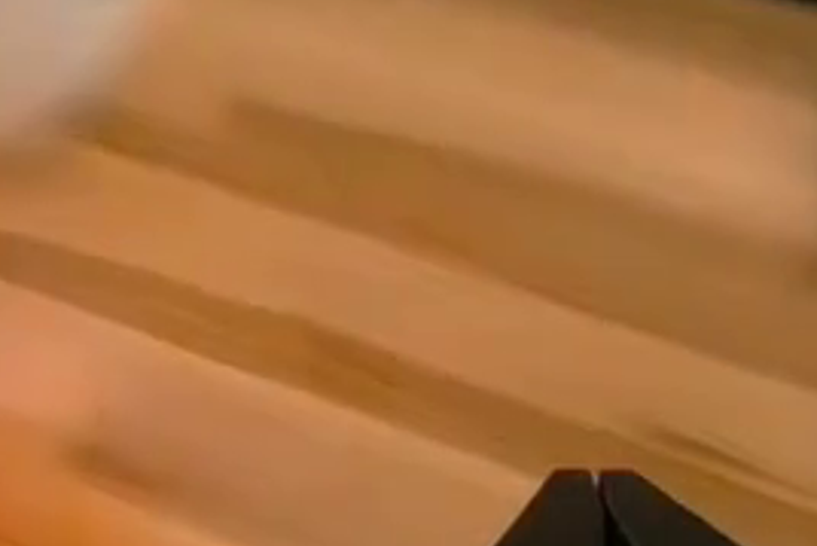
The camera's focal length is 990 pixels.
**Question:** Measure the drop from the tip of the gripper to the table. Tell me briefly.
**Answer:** I'd estimate 0.142 metres.

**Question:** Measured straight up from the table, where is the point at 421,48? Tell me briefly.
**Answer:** It's 0.000 metres up.

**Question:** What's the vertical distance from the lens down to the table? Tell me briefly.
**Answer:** The camera is at 0.253 metres.

